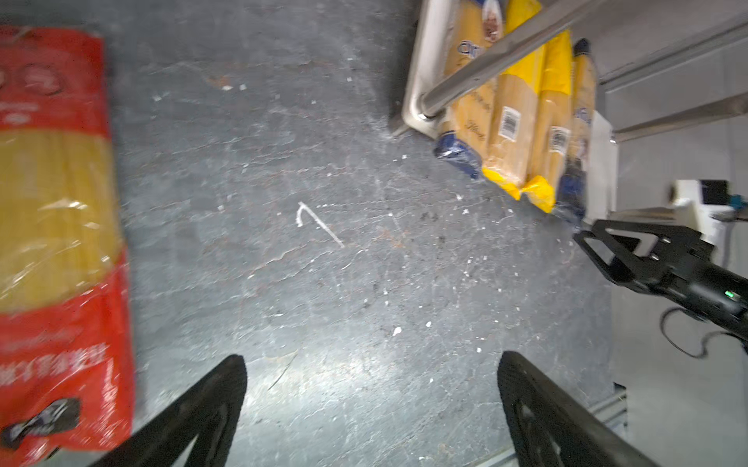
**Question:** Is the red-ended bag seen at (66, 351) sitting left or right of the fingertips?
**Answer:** left

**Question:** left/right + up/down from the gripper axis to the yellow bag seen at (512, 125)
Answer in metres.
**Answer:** right 0.175 metres / up 0.042 metres

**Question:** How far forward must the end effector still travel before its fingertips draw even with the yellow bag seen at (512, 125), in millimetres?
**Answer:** about 273 millimetres

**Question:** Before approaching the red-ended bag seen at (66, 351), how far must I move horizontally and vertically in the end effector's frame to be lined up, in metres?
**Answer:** left 0.205 metres / down 0.064 metres

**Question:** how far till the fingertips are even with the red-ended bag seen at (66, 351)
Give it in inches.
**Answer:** about 2.4 inches

